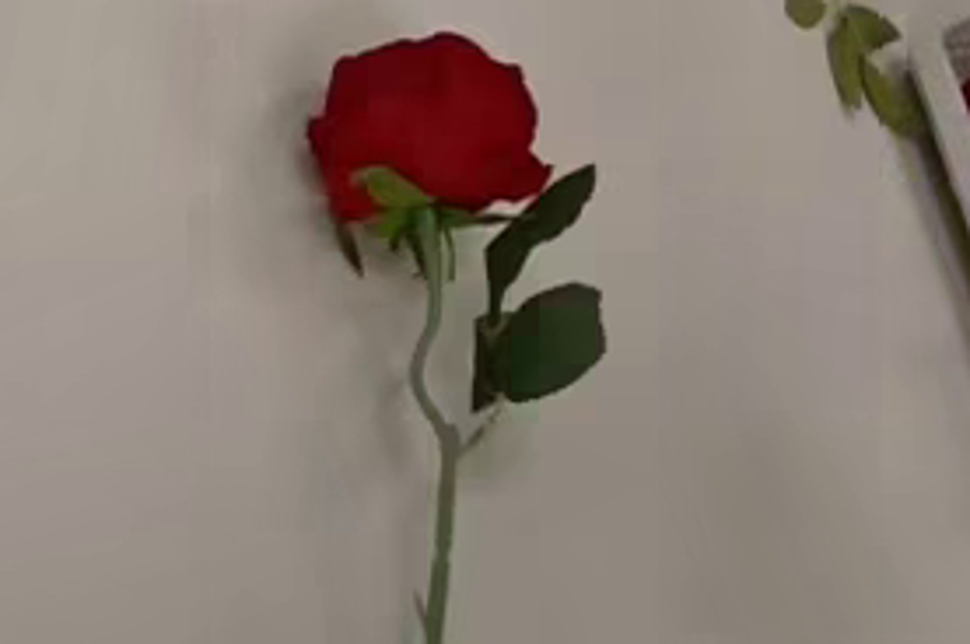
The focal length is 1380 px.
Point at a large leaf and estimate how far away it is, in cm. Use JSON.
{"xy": [555, 208], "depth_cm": 50.5}
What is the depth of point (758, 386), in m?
0.693
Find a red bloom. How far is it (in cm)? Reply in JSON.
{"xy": [456, 120], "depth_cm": 48.4}
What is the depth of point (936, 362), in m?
0.856
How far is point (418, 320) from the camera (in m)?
0.531
